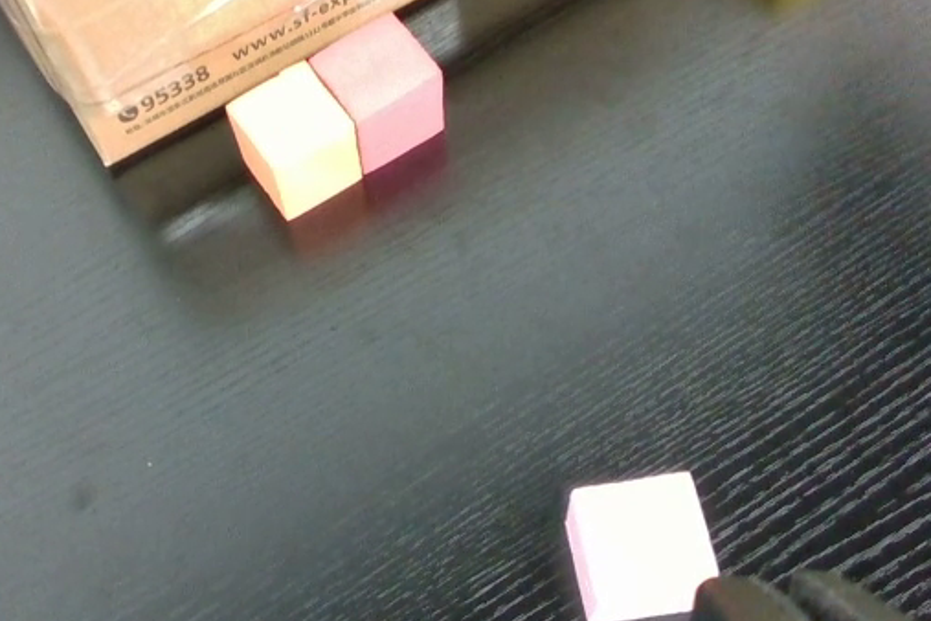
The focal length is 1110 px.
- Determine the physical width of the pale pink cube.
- About 4.8 centimetres
